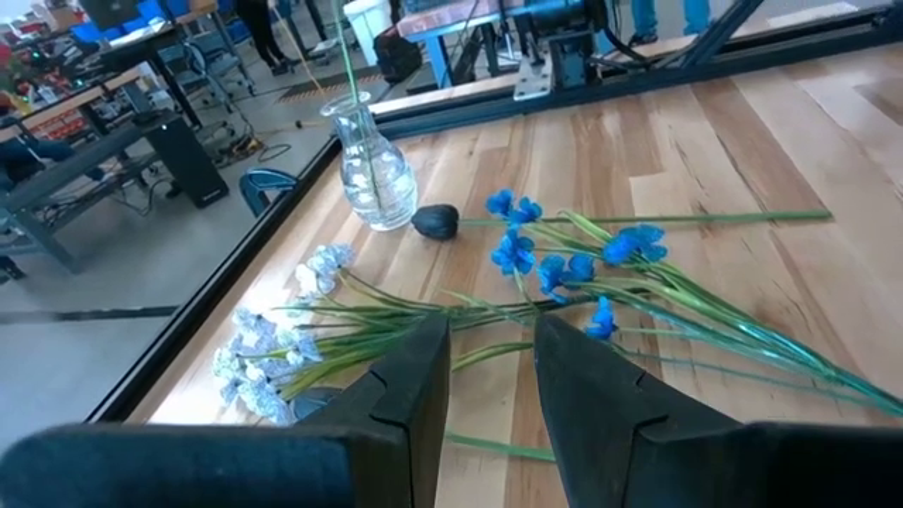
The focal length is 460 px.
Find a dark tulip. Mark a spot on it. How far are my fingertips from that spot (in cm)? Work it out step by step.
Where the fingertips would meet: at (497, 338), depth ≈ 11.0 cm
Dark tulip: at (433, 220), depth ≈ 43.2 cm
Forward = object depth − fingertip depth = 43.2 − 11.0 = 32.2 cm
Right of the fingertips ≈ -3.0 cm
Down from the fingertips ≈ -5.4 cm
Distance = √(forward² + right² + down²) = √(32.2² + (-3.0)² + (-5.4)²) = 32.8 cm
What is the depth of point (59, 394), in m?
2.003
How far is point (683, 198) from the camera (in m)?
0.392
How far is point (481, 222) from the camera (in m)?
0.450
